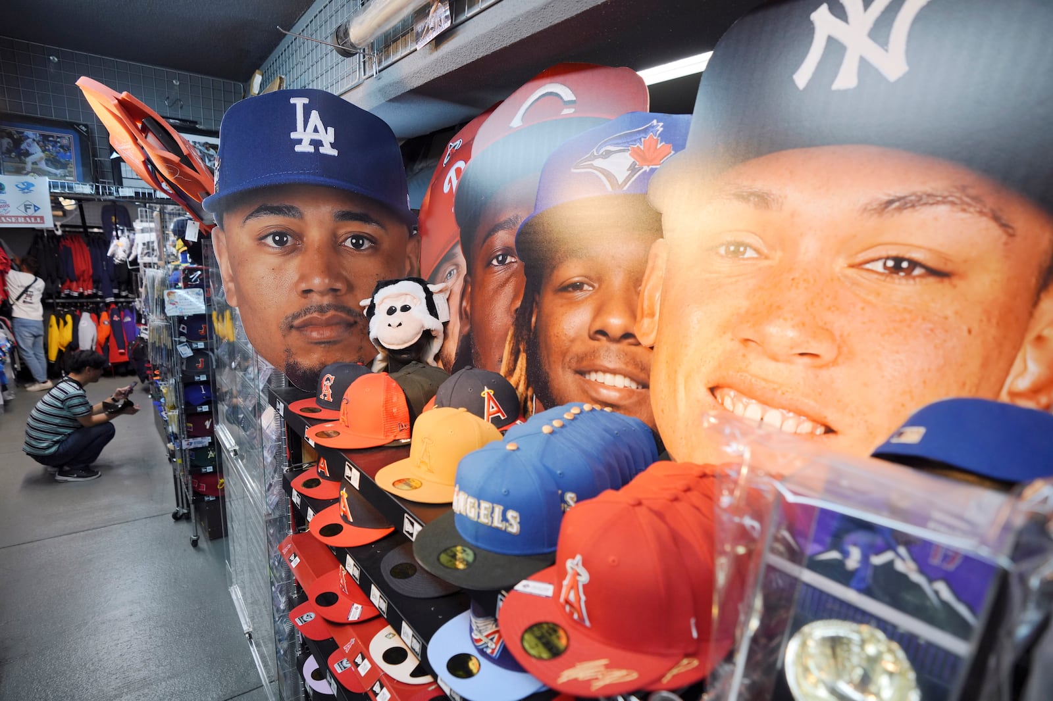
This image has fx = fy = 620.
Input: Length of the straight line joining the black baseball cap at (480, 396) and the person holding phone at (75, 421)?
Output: 10.6 ft
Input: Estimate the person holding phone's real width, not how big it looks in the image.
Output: 1.5 ft
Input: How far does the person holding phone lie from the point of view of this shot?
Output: 11.3 ft
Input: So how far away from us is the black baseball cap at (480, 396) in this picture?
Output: 4.4 ft
